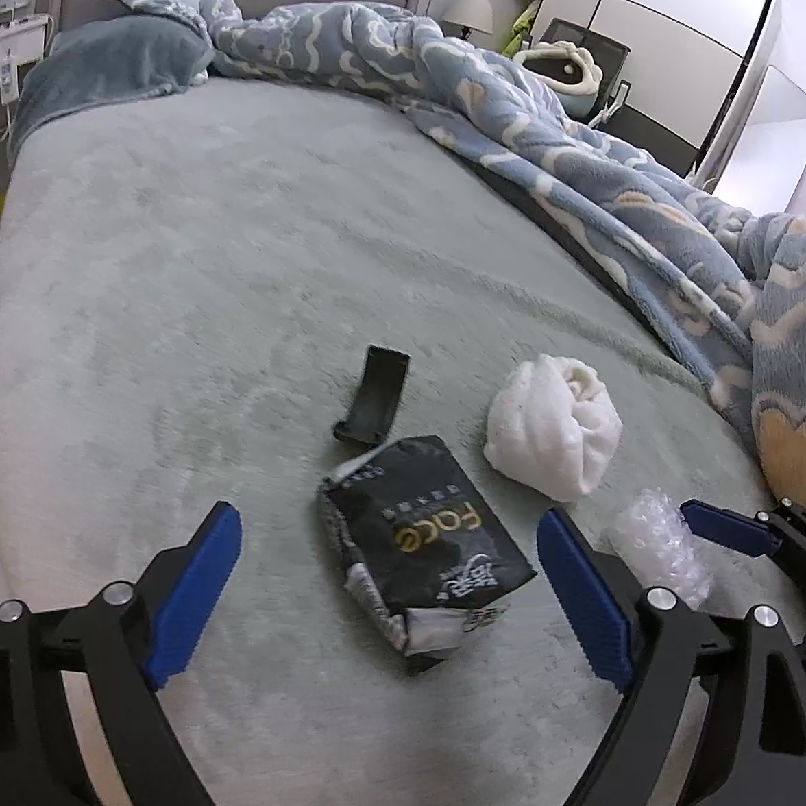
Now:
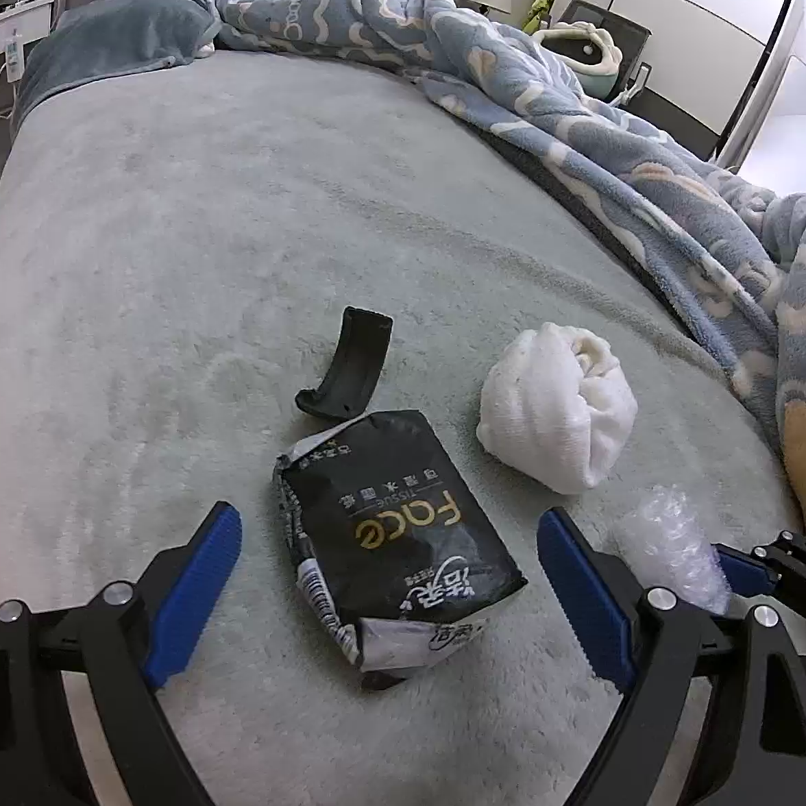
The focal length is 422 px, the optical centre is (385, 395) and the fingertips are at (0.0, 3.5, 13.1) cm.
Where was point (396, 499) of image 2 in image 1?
[427, 510]
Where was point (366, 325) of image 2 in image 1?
[387, 362]
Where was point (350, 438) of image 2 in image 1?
[383, 461]
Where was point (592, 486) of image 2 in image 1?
[586, 494]
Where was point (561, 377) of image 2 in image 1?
[557, 403]
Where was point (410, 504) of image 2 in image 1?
[439, 514]
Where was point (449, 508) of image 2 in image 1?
[471, 516]
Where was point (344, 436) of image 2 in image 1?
[378, 460]
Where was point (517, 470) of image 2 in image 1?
[521, 483]
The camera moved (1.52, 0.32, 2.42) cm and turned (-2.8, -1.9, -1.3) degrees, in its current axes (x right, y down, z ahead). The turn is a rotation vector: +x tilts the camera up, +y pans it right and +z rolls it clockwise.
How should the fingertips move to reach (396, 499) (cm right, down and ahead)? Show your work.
Same point in image 1: (427, 510)
Lens distortion: small
Without the rotation = (427, 510) rotated by (2.8, 1.9, 1.3) degrees = (438, 490)
Parallax in x = 438 - 396 = 42 px
Pixels from centre = 438 - 385 = 53 px
Depth = (focal length · move right - pixels from centre · move ahead) / parallax = (422 · 1.52 - 53 · 2.42) / 42 = (641.44 - 128.26) / 42 = 513.18 / 42 = 12.2 cm
Right of the camera = (x - centre x) · depth / focal length = (396 - 385) · 12.2 / 422 = 0.3 cm
Down from the camera = (y - centre y) · depth / focal length = (499 - 395) · 12.2 / 422 = 3.0 cm
Offset = (right, down, depth) - fingertips = (0.3, 3.0, 12.2) - (0.0, 3.5, 13.1) = (0.3, -0.5, -0.9) cm
Would closing now pinch that exact spot? yes
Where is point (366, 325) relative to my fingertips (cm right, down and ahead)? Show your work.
Same point in image 1: (387, 362)
Lens distortion: small
Without the rotation = (387, 362) rotated by (2.8, 1.9, 1.3) degrees = (402, 341)
Parallax in x = 402 - 366 = 36 px
Pixels from centre = 402 - 385 = 17 px
Depth = (focal length · move right - pixels from centre · move ahead) / parallax = (422 · 1.52 - 17 · 2.42) / 36 = (641.44 - 41.14) / 36 = 600.3 / 36 = 16.7 cm
Right of the camera = (x - centre x) · depth / focal length = (366 - 385) · 16.7 / 422 = -0.8 cm
Down from the camera = (y - centre y) · depth / focal length = (325 - 395) · 16.7 / 422 = -2.8 cm
Offset = (right, down, depth) - fingertips = (-0.8, -2.8, 16.7) - (0.0, 3.5, 13.1) = (-0.8, -6.3, 3.6) cm
Would closing now pinch that exact spot? no
